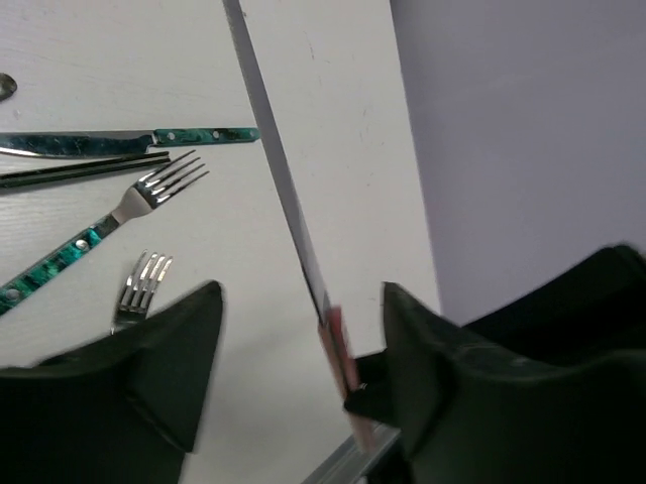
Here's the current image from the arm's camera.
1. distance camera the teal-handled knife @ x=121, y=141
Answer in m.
0.284 meters.
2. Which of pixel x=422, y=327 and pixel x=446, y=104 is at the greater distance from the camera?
Pixel x=446, y=104.
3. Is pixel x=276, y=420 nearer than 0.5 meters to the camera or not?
Yes.
